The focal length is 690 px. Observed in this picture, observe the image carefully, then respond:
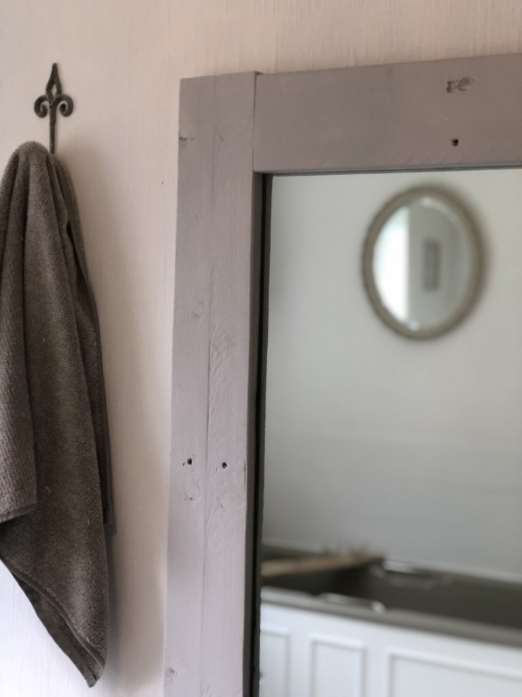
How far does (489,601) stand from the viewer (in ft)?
4.70

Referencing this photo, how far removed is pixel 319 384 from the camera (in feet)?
3.57

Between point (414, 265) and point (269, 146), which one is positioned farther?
point (414, 265)

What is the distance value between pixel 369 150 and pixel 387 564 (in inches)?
44.0

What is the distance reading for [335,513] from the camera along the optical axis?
1.42m

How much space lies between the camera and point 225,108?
76 centimetres

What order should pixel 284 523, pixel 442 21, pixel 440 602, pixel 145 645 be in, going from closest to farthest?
pixel 442 21
pixel 145 645
pixel 284 523
pixel 440 602

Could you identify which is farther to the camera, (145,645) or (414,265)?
(414,265)

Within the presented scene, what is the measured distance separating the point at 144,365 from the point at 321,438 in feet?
1.77

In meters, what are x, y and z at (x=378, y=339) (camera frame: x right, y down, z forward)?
(0.20, -0.02, 1.16)

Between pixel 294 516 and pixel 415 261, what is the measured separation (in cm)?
52

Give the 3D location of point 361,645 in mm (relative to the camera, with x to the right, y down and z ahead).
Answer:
(138, 409, 947)

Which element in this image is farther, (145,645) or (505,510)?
(505,510)

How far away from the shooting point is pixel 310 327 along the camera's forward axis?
36.8 inches

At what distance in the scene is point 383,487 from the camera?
4.44 ft

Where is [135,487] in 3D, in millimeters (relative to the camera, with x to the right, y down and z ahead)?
(-152, 169, 835)

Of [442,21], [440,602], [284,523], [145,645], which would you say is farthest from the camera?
[440,602]

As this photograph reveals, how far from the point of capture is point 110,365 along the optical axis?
0.85 meters

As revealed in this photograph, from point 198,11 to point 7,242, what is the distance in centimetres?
34

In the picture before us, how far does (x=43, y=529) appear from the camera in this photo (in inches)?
30.9

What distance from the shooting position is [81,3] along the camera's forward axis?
0.85 m

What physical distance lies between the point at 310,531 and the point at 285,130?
85cm

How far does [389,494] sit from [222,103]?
0.84m
